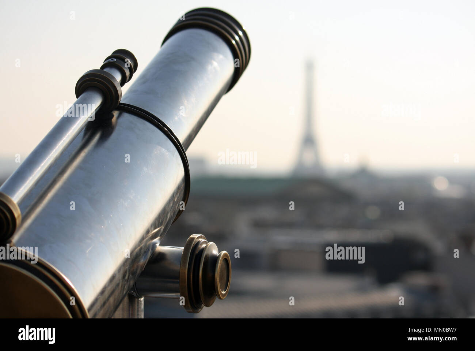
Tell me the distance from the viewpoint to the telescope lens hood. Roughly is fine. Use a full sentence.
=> The camera is separated from the telescope lens hood by 107 centimeters.
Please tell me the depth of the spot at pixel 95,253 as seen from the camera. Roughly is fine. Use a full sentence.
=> From where the picture was taken, the spot at pixel 95,253 is about 80 centimeters away.
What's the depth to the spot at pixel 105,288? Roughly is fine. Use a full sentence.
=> The range from the camera to the spot at pixel 105,288 is 81 centimeters.
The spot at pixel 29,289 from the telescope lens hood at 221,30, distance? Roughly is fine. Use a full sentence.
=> The Euclidean distance from the spot at pixel 29,289 to the telescope lens hood at 221,30 measures 46 centimeters.
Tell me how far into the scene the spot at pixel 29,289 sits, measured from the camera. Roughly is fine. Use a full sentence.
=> The image puts the spot at pixel 29,289 at a depth of 74 centimeters.
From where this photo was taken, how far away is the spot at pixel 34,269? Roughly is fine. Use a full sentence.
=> The distance between the lens and the spot at pixel 34,269 is 74 centimeters.
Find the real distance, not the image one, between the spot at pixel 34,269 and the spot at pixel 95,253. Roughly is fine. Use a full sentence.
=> Measured point to point, the spot at pixel 34,269 and the spot at pixel 95,253 are 7 centimeters apart.
